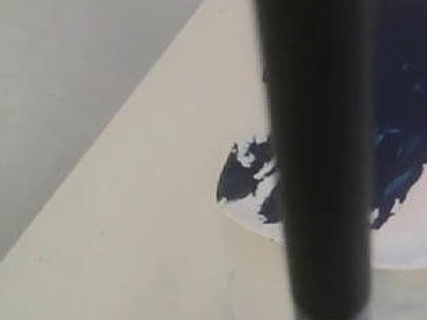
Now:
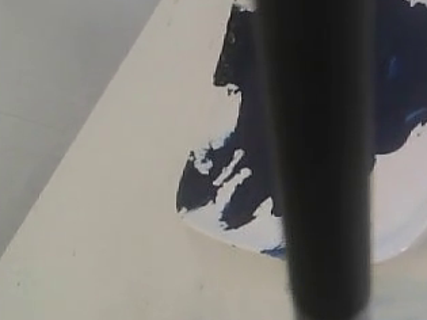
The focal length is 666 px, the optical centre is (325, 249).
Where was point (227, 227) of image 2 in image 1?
[265, 220]
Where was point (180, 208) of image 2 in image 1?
[220, 198]
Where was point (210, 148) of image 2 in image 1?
[254, 142]
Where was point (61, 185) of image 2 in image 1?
[94, 164]
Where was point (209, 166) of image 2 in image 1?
[251, 159]
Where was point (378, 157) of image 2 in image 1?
[426, 167]
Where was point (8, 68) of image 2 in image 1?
[52, 45]
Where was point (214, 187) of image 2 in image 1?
[255, 181]
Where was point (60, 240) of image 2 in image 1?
[89, 219]
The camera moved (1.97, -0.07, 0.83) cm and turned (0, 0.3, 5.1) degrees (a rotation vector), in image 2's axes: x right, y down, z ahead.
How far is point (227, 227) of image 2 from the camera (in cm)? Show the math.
Match in image 1: (265, 220)
Lens distortion: small
Corrected for the turn = (265, 220) rotated by (0, -0.3, -5.1) degrees = (259, 226)
Parallax in x = 259 - 227 = 32 px
Pixels from centre = 259 - 325 = -66 px
Depth = (focal length · move right - pixels from centre · move ahead) / parallax = (666 · 1.97 - (-66) · 0.83) / 32 = (1312.02 - (-54.78)) / 32 = 1366.8 / 32 = 42.7 cm
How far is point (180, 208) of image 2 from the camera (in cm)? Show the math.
Match in image 1: (220, 198)
Lens distortion: small
Corrected for the turn = (220, 198) rotated by (0, -0.3, -5.1) degrees = (212, 208)
Parallax in x = 212 - 180 = 32 px
Pixels from centre = 212 - 325 = -113 px
Depth = (focal length · move right - pixels from centre · move ahead) / parallax = (666 · 1.97 - (-113) · 0.83) / 32 = (1312.02 - (-93.79)) / 32 = 1405.81 / 32 = 43.9 cm
